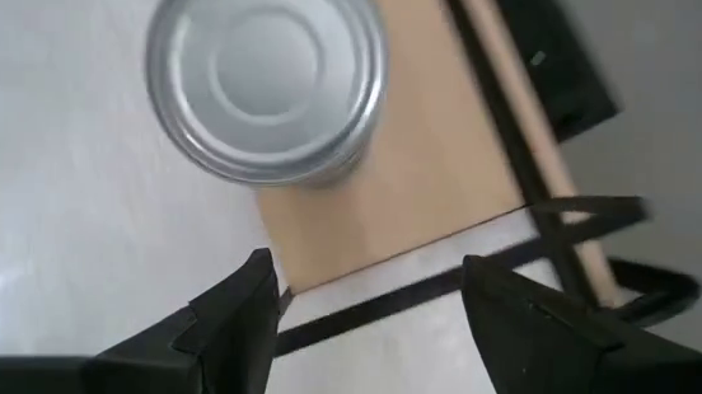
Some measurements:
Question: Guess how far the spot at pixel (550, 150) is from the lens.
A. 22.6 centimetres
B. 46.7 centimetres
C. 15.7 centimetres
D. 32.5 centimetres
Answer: D

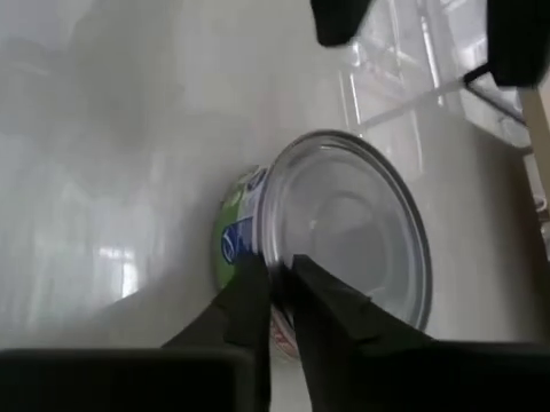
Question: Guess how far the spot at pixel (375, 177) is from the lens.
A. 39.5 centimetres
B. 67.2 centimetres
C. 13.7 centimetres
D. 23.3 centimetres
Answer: C

